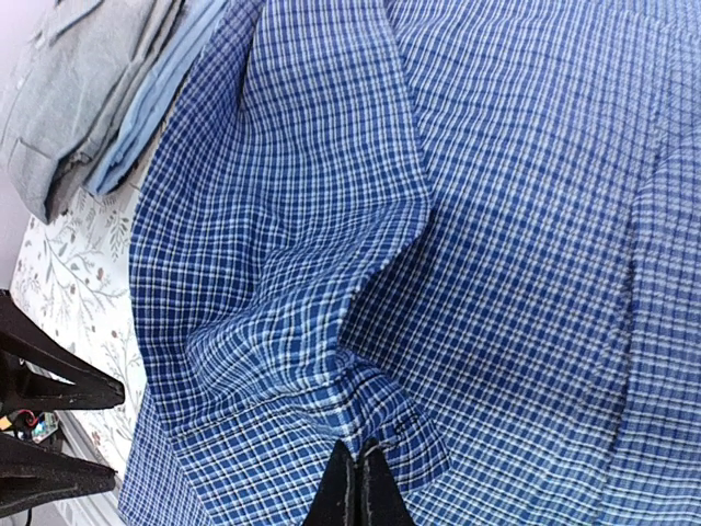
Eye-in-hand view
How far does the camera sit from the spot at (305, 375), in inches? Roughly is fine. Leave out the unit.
5

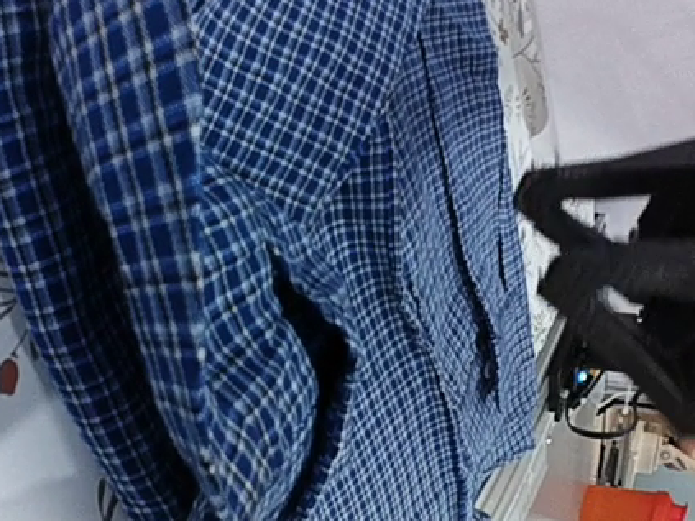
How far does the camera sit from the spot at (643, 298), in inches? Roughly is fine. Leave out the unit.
5

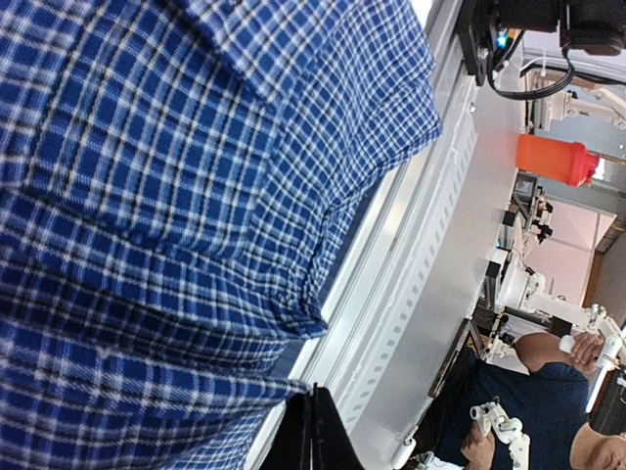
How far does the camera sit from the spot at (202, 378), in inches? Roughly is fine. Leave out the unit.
3

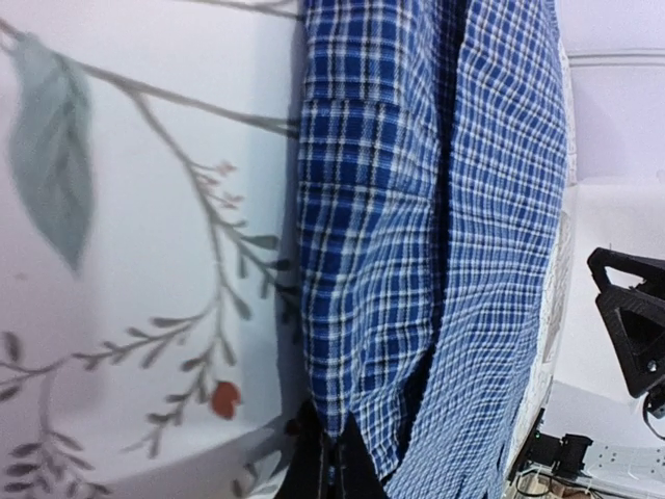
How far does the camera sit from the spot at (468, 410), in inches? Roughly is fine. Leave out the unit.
6

